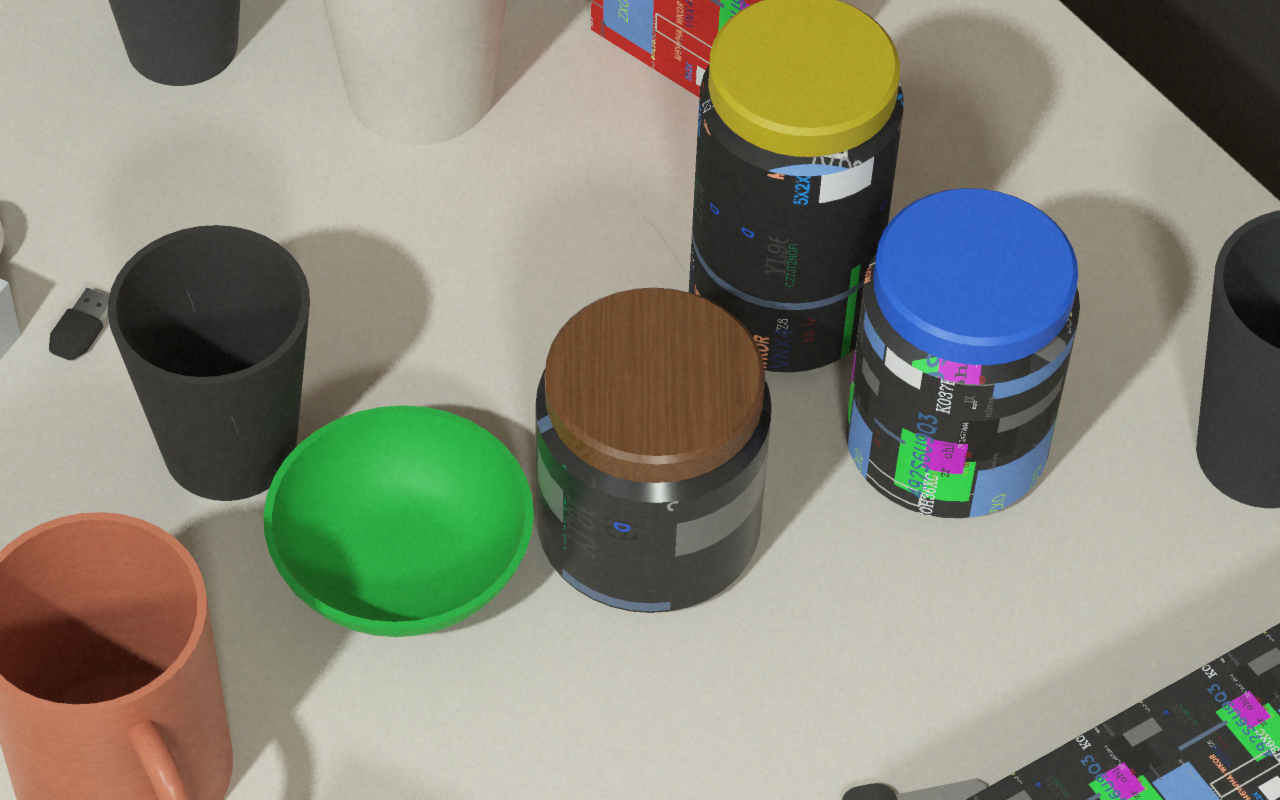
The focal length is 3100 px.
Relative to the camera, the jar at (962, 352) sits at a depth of 1063 millimetres.
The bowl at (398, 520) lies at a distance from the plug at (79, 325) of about 152 millimetres.
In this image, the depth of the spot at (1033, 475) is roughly 1141 millimetres.
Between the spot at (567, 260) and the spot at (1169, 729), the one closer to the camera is the spot at (1169, 729).
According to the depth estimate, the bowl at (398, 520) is 1135 millimetres from the camera.
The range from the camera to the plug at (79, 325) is 1181 millimetres.
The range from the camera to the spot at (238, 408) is 1086 millimetres.
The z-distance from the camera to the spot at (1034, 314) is 1065 millimetres.
